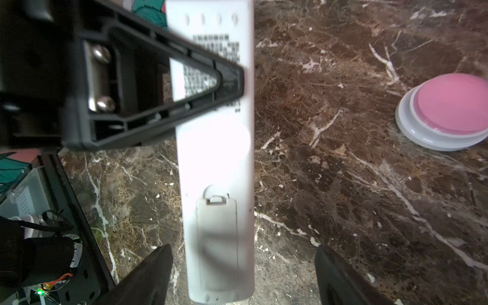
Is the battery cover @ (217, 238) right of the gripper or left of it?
left
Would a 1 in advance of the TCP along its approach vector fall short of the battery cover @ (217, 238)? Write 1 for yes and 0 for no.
0
